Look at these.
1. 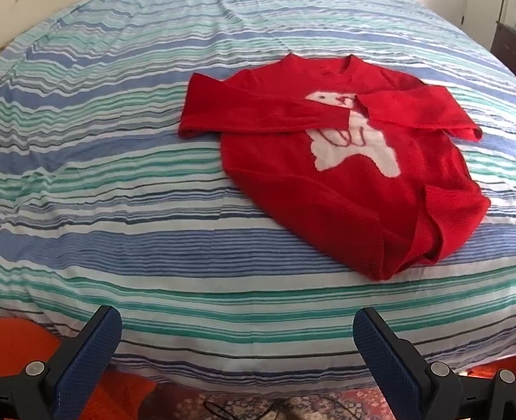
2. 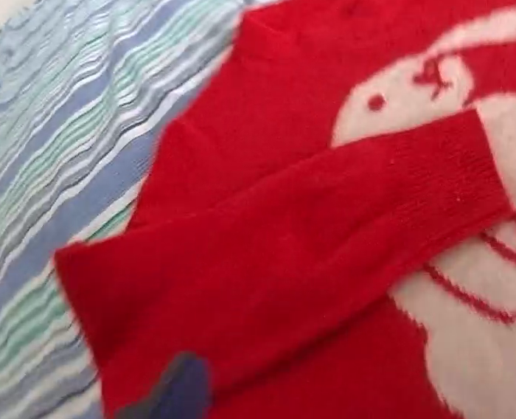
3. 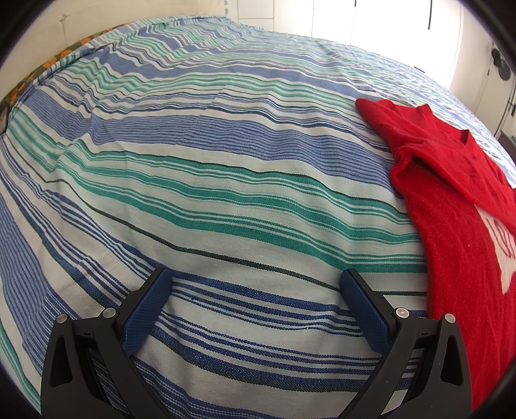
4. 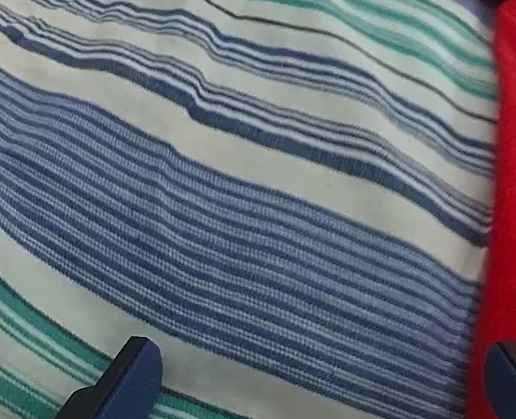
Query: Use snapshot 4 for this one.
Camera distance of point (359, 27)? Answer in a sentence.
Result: By my estimate, point (359, 27) is 17.3 centimeters from the camera.
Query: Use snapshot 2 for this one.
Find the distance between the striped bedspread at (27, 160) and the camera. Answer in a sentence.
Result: From where the picture was taken, the striped bedspread at (27, 160) is about 49.7 centimeters away.
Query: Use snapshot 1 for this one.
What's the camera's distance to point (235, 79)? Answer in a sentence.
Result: Point (235, 79) sits 45.8 centimeters from the camera.
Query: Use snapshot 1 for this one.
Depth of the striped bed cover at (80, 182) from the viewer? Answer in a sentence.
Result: The camera's distance to the striped bed cover at (80, 182) comes out to 34.4 centimeters.
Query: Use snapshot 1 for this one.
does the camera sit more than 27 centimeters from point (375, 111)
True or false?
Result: true
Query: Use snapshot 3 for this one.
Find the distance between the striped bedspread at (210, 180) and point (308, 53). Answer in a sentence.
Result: The straight-line distance between the striped bedspread at (210, 180) and point (308, 53) is 57.4 centimeters.
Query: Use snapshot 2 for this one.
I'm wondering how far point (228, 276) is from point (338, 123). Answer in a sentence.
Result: Point (228, 276) lies at a distance from point (338, 123) of about 9.3 centimeters.
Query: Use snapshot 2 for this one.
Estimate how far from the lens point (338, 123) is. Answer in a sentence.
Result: Point (338, 123) lies at roughly 22.5 centimeters from the camera.
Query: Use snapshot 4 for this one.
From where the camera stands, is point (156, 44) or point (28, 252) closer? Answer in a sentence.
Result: Comparing point (156, 44) with point (28, 252), the nearer to the camera is point (28, 252).
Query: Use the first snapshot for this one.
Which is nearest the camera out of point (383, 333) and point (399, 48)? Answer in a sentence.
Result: Between point (383, 333) and point (399, 48), the one that comes first in depth is point (383, 333).
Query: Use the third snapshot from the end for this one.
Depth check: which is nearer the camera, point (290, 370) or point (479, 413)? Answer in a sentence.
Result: Of point (290, 370) and point (479, 413), the one in front from the camera's view is point (479, 413).
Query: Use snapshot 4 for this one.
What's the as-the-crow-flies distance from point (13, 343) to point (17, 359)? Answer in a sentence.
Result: The distance separating point (13, 343) and point (17, 359) is roughly 0.4 centimeters.
